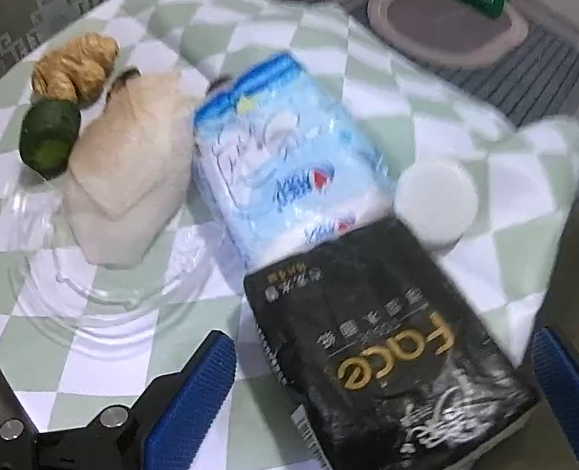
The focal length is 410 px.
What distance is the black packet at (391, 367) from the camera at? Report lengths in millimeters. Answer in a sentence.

From where the picture was taken, the black packet at (391, 367) is about 94 mm away.

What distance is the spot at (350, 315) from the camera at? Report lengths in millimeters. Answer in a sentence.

From where the picture was taken, the spot at (350, 315) is about 104 mm away.

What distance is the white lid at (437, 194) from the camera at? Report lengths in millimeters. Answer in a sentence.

From where the picture was taken, the white lid at (437, 194) is about 134 mm away.

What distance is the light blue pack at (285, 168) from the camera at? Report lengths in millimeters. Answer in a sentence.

From where the picture was taken, the light blue pack at (285, 168) is about 130 mm away.

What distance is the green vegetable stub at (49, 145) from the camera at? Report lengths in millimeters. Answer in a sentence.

From where the picture was taken, the green vegetable stub at (49, 145) is about 147 mm away.

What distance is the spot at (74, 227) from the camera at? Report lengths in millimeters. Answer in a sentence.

From where the picture was taken, the spot at (74, 227) is about 147 mm away.

